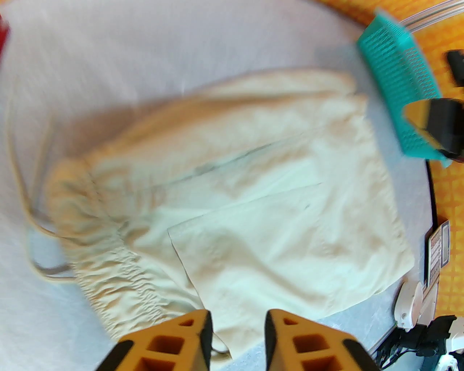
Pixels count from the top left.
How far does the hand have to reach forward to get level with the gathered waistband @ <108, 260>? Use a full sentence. The approach depth from the fingertips to the gathered waistband @ <108, 260> is about 2.9 inches.
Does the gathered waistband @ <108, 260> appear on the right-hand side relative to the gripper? no
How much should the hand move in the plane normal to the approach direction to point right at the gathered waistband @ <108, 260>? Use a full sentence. To center the gathered waistband @ <108, 260> on the tool axis, the gripper moves 3.6 inches to the left and 1.8 inches down.
